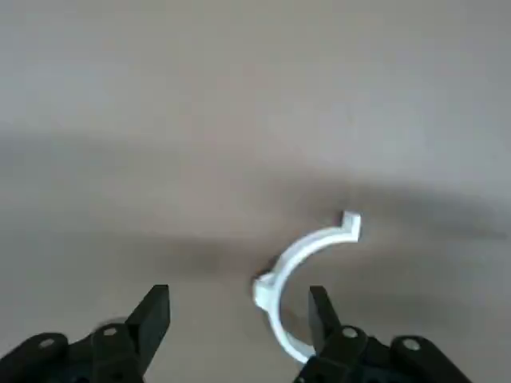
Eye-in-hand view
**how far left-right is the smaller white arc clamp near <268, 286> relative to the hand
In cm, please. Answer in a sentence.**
The lateral shift required before the jaws line up with the smaller white arc clamp near <268, 286> is 1.6 cm to the right.

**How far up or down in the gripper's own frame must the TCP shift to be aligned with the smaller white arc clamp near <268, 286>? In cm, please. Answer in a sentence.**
The TCP, moving up or down in the gripper's frame to center on the smaller white arc clamp near <268, 286>, needs to go 3.8 cm down.

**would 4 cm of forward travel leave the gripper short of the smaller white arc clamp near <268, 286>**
yes

